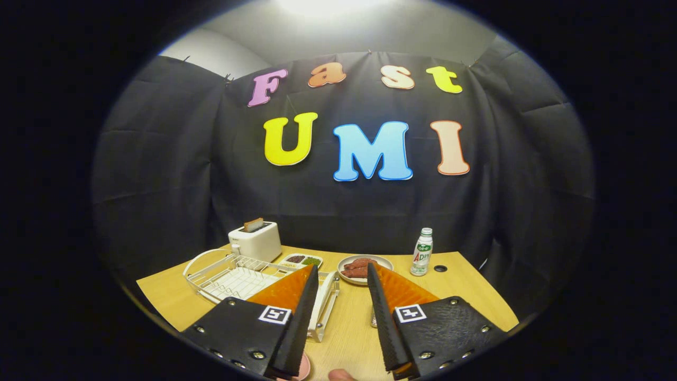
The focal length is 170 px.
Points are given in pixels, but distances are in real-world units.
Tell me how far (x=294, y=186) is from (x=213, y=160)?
1.916 ft

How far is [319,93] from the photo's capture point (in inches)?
29.75

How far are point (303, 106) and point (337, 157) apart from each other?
0.386 metres

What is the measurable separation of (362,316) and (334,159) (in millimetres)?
699

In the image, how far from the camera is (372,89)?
70.9cm

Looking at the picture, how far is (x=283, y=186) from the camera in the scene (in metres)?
0.814

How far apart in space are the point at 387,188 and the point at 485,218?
548 millimetres

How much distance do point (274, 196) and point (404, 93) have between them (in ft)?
2.925

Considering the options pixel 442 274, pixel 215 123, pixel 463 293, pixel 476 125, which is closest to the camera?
pixel 463 293

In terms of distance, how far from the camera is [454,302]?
0.059 metres

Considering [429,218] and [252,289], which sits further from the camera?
[429,218]

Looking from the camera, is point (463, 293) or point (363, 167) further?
point (363, 167)

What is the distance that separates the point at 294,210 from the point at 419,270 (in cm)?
62.0

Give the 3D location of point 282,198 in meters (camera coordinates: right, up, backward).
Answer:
(-0.307, -0.006, -0.819)

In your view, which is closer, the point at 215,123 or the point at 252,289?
the point at 252,289

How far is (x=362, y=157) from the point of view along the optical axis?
0.743 m

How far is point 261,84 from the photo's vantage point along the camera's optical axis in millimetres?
774

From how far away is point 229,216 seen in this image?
881mm

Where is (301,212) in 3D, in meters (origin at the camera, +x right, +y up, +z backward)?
(-0.206, -0.085, -0.809)

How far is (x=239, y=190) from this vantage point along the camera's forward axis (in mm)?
842

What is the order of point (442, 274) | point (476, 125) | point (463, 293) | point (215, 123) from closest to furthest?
1. point (463, 293)
2. point (442, 274)
3. point (476, 125)
4. point (215, 123)

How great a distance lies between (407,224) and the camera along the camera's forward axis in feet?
2.382

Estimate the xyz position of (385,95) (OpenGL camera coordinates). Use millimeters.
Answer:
(203, 579, -701)
